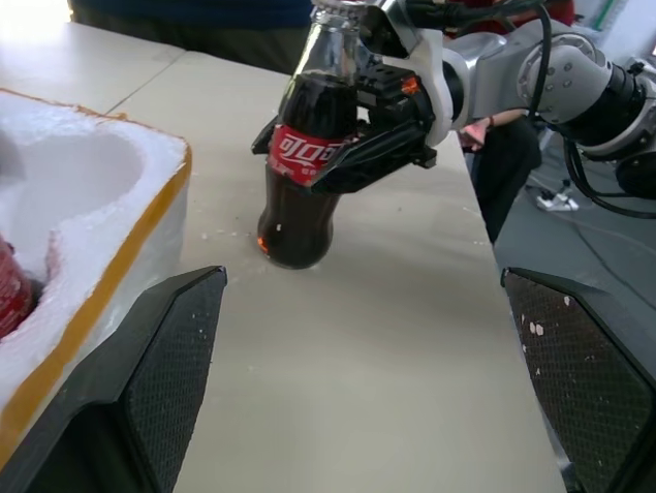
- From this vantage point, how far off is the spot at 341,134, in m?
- Around 0.238m.
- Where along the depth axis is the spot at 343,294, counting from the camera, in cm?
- Around 29.5cm.
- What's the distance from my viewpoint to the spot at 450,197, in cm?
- Around 43.4cm.
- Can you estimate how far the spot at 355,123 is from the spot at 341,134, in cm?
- Around 1.6cm.
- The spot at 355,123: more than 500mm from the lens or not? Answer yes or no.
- No.
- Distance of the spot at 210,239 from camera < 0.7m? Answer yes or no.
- Yes.
